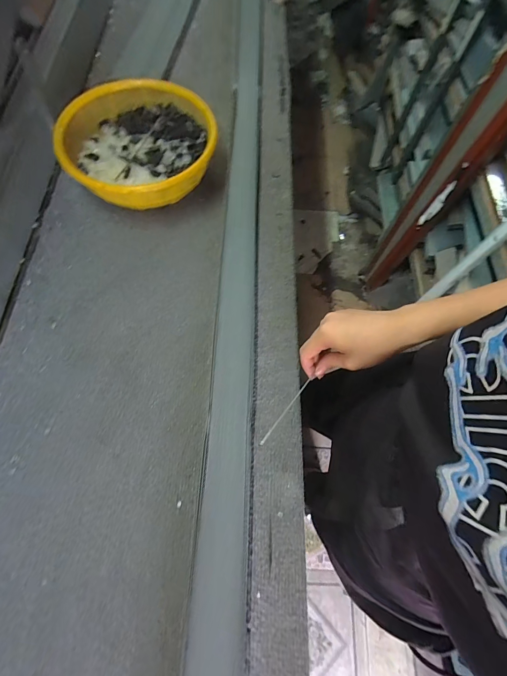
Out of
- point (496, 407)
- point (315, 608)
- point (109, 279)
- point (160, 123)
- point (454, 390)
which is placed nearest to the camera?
point (496, 407)

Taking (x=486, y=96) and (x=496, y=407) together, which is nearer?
(x=496, y=407)

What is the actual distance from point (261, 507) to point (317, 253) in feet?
5.336

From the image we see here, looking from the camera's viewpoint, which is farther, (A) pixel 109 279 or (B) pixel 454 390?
(A) pixel 109 279

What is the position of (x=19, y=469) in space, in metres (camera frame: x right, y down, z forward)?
(-0.274, 0.154, 0.381)

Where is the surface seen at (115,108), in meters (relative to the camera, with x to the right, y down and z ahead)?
(-0.242, -0.401, 0.568)

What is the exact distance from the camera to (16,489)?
0.373m

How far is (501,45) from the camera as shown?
29.00 inches

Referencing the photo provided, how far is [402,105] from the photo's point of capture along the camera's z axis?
1.313m

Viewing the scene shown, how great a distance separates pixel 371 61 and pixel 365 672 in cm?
302.7

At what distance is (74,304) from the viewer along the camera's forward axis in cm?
46.5

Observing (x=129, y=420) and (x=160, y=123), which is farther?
(x=160, y=123)

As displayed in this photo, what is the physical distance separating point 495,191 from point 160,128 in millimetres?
756

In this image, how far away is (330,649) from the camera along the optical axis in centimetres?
114.3

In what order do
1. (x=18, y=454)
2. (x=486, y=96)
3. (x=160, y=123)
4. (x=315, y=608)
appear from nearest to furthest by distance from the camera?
(x=18, y=454)
(x=160, y=123)
(x=486, y=96)
(x=315, y=608)

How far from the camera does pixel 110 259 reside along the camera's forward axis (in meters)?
0.497

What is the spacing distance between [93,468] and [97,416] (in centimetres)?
6.1

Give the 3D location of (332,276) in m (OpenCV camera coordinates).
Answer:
(0.423, -0.325, 1.733)

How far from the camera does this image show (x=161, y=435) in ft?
1.306

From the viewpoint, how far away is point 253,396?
42.1 centimetres

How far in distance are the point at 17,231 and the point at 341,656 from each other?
1.577 m

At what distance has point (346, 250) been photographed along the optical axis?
182.3cm

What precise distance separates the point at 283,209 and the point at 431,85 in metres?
1.005
